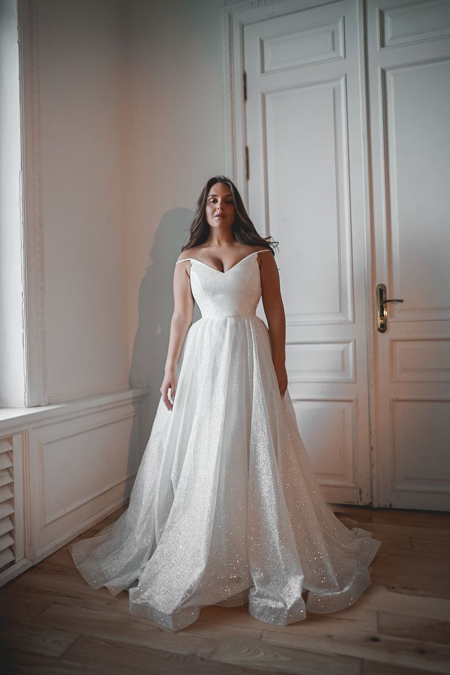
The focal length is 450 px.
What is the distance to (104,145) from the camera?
261cm

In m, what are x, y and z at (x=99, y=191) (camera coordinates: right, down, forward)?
(-0.71, -0.83, 2.54)

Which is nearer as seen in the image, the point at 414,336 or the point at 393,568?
the point at 393,568

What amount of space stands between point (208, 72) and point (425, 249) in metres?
1.69

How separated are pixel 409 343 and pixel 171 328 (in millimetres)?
1332

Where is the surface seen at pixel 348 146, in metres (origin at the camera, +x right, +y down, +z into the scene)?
(0.70, -1.08, 2.52)

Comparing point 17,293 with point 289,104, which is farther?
point 289,104

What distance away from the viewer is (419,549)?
1971 millimetres

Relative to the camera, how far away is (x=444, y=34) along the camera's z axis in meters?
2.37

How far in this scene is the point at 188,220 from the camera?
9.02ft

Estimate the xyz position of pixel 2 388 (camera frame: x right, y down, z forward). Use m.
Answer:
(-0.98, 0.22, 1.96)

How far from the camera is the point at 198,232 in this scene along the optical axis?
2051 mm

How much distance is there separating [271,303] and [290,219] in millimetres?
873

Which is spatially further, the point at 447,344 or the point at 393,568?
the point at 447,344

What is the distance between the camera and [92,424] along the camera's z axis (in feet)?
7.50

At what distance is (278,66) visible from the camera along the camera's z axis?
2627mm

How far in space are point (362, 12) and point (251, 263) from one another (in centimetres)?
172

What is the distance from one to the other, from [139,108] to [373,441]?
8.15ft

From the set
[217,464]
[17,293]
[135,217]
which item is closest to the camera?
[217,464]

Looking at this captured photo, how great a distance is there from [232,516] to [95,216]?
176 cm

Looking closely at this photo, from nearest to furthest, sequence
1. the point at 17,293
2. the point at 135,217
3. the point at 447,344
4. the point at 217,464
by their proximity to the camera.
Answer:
the point at 217,464 → the point at 17,293 → the point at 447,344 → the point at 135,217

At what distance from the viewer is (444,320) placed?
7.84ft

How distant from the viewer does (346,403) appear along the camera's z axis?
253 centimetres
